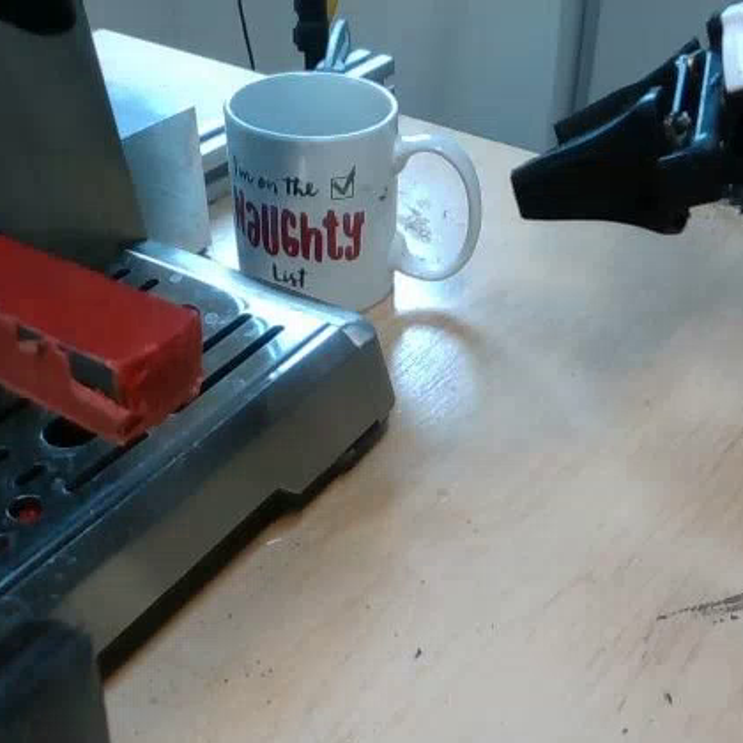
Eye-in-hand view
> How much distance separates the camera from the mug (millimetres)? A rough figure will do. Say it as you would aloud.
four hundred eighty-seven millimetres
> Quick check: width of the mug (millimetres)? A rough figure will do. Say it as you would aloud.
one hundred seven millimetres
